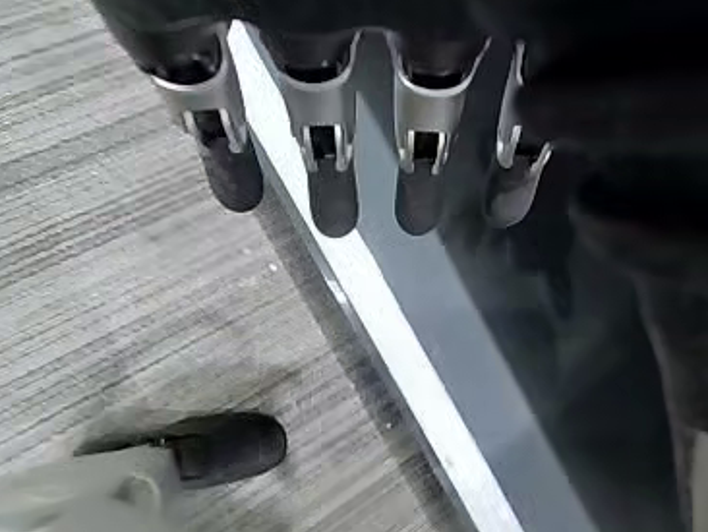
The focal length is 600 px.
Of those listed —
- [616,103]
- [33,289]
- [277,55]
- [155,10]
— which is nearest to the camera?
[616,103]

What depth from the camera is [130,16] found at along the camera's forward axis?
8.7cm

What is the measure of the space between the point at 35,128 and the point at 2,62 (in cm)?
6.4

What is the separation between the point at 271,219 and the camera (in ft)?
2.188

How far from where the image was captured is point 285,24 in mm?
81

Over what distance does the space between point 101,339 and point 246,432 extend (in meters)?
0.164

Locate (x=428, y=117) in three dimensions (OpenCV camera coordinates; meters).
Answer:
(0.018, -0.036, 0.151)

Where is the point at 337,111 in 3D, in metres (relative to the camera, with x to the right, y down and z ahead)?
(-0.004, -0.038, 0.157)

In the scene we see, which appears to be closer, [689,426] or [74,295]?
[689,426]

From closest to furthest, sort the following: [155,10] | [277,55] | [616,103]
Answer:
[616,103] → [155,10] → [277,55]

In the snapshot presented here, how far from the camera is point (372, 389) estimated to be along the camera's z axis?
2.224 ft

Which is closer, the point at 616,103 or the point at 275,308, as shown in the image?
the point at 616,103

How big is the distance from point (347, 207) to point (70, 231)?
0.495 metres

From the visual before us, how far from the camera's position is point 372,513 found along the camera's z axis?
65.7cm

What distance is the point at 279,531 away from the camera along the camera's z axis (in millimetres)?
619

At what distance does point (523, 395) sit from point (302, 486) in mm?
255

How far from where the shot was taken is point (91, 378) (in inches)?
23.24

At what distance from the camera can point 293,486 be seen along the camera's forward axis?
0.631 meters

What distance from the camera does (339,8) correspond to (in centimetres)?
7.6

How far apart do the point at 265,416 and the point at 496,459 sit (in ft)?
0.790

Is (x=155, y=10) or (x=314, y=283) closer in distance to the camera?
(x=155, y=10)

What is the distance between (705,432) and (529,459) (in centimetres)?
54.7

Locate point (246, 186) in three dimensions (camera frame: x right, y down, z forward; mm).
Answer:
(-29, -21, 172)
